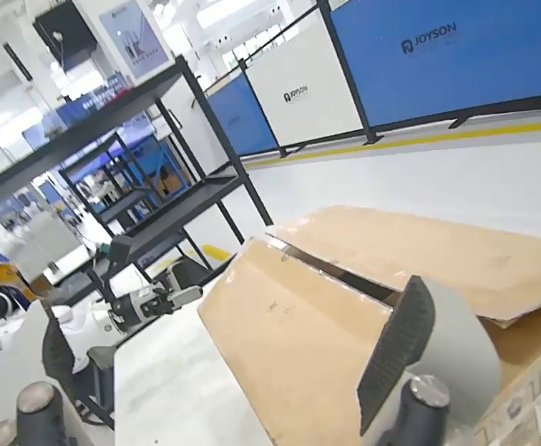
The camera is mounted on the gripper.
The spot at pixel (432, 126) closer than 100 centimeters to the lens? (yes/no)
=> No.
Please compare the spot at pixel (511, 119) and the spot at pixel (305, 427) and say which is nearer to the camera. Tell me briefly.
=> Looks like the spot at pixel (305, 427).
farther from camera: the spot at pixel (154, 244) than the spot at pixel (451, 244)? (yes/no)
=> Yes.
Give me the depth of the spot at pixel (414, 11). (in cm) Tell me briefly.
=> Its depth is about 221 centimeters.
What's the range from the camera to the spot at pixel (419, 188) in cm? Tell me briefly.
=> 202 centimeters from the camera.
